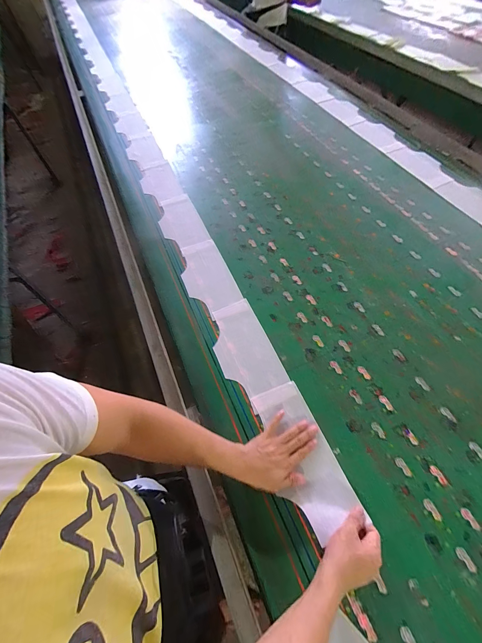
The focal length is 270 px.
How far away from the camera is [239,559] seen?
1.623ft

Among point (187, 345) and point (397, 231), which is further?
point (397, 231)

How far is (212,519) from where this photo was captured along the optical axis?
49.6cm

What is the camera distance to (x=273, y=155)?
114.1 cm

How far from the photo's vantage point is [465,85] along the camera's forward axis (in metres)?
1.412

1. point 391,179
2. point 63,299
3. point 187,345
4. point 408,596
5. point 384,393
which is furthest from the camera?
point 63,299

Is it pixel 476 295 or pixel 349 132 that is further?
pixel 349 132

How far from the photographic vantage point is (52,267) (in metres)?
2.165

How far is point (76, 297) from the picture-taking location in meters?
2.025

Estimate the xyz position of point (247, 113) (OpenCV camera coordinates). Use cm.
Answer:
(3.3, -99.5, 129.7)

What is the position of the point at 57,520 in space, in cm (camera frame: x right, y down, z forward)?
(-15.4, 16.8, 22.9)

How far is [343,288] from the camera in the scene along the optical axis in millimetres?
760

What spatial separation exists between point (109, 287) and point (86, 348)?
0.539m

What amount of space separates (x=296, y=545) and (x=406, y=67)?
7.812ft

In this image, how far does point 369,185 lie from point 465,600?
109.9 cm

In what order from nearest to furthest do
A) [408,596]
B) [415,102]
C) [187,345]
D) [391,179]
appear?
[408,596] < [187,345] < [391,179] < [415,102]

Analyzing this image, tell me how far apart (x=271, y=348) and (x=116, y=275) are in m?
1.911

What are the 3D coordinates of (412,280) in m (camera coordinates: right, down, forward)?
(0.480, -0.114, 0.758)

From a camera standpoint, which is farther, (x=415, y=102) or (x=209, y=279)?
(x=415, y=102)

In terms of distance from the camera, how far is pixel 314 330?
699mm

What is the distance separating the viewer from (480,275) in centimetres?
75.5

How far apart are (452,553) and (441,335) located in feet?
1.441

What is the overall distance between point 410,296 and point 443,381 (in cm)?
23.4
